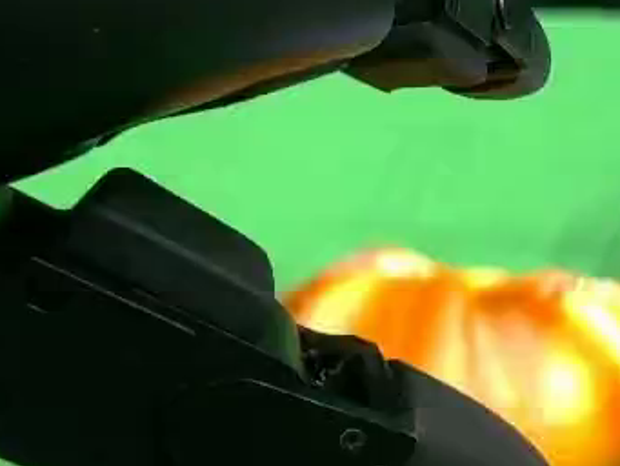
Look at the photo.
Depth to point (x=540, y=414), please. Roughly 14.4 centimetres
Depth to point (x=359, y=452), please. Roughly 9.2 centimetres
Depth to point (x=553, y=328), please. Roughly 15.6 centimetres
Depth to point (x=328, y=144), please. Roughly 36.5 centimetres
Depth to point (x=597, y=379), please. Roughly 14.8 centimetres
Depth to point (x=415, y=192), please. Roughly 30.8 centimetres
